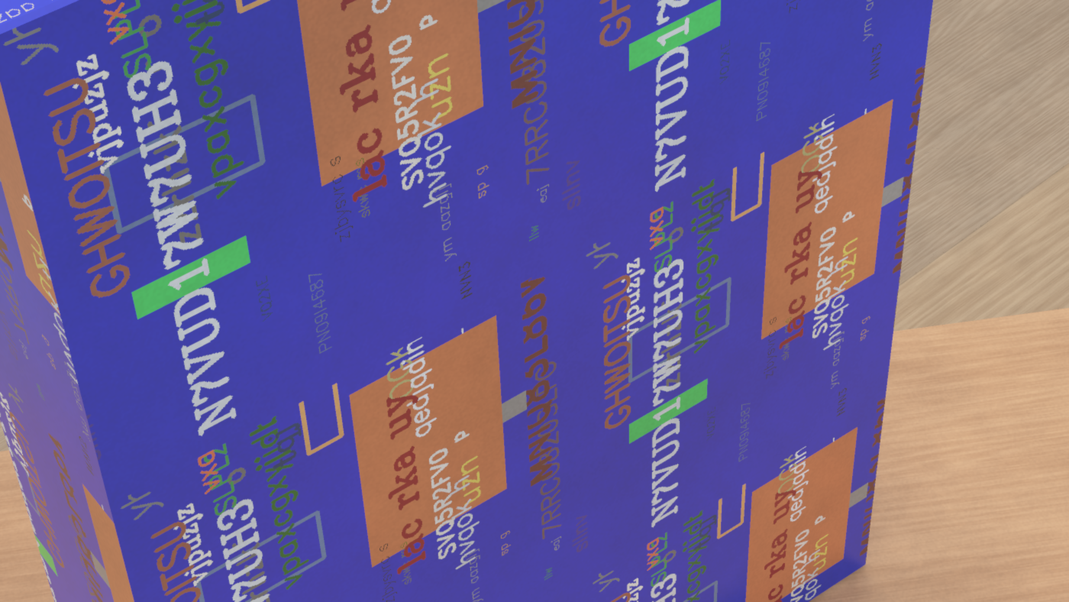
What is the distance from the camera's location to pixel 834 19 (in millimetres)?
425

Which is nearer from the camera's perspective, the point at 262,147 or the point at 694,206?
the point at 262,147

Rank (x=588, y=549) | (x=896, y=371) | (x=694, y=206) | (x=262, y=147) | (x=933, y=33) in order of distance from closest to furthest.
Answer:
1. (x=262, y=147)
2. (x=694, y=206)
3. (x=588, y=549)
4. (x=896, y=371)
5. (x=933, y=33)

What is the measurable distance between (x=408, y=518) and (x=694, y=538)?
0.097m

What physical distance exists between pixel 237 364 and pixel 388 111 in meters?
0.051

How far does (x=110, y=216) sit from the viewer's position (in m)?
0.339

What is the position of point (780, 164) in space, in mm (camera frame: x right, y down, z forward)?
(49, -27, 442)

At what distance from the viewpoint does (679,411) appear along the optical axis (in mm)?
472

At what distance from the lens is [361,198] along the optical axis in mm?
372

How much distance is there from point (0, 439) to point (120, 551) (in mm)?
1604

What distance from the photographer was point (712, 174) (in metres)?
0.430

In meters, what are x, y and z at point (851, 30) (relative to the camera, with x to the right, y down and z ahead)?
(0.062, -0.053, 0.431)

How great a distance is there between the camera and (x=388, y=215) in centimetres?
37.8

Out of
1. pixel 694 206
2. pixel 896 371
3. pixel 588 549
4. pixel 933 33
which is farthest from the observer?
pixel 933 33

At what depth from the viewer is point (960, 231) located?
209.0 centimetres

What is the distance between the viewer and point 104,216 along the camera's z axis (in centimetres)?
33.8

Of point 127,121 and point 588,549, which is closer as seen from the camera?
point 127,121

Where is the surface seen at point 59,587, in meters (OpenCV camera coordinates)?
(-0.097, 0.058, 0.450)

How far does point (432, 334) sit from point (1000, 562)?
0.224m

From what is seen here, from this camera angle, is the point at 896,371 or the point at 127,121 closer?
the point at 127,121

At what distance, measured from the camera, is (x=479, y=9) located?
14.30 inches

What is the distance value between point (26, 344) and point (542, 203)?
95mm

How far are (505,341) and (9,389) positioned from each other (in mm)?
92
